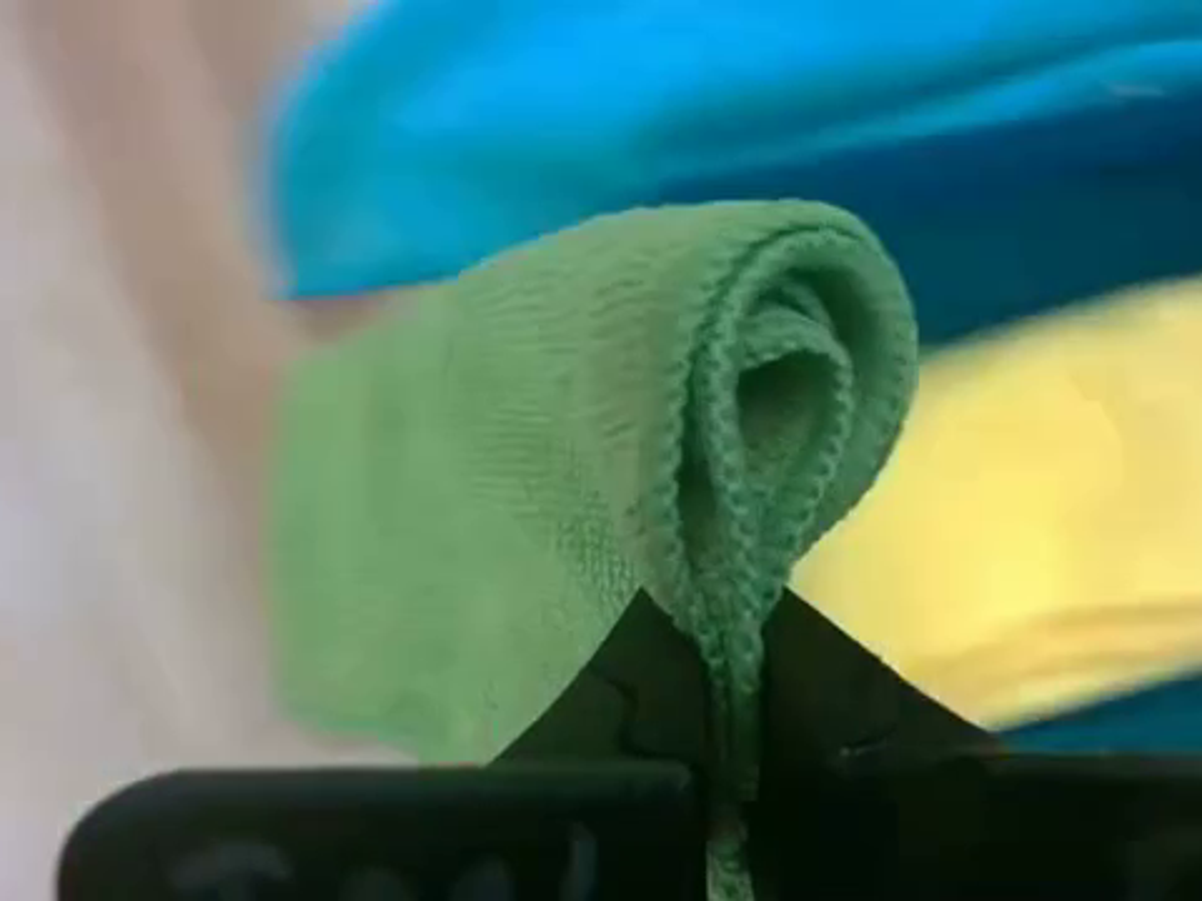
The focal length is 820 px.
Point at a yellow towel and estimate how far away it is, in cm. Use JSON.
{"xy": [1133, 521], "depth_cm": 21.6}
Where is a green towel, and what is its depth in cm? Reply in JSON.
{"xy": [677, 466], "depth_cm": 8.3}
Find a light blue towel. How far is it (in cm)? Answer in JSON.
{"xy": [494, 121], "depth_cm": 22.2}
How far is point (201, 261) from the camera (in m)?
0.240
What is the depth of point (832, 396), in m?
0.091
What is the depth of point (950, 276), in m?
0.231
